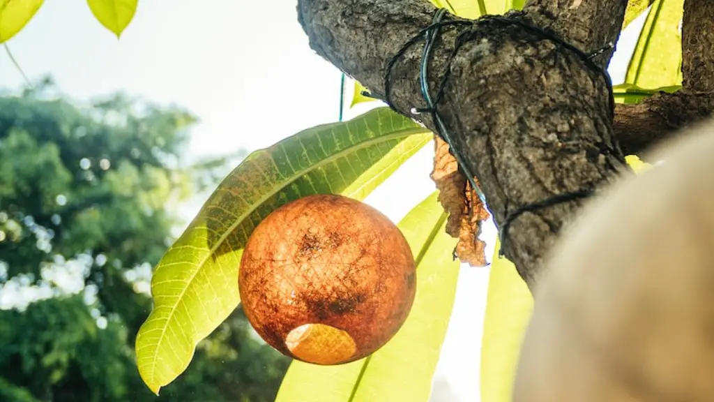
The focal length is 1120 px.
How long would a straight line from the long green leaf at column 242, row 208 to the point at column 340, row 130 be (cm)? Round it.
9
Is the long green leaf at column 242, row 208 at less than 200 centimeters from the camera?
Yes
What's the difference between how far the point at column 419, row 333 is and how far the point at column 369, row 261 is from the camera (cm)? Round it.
17
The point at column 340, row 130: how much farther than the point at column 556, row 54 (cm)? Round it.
24
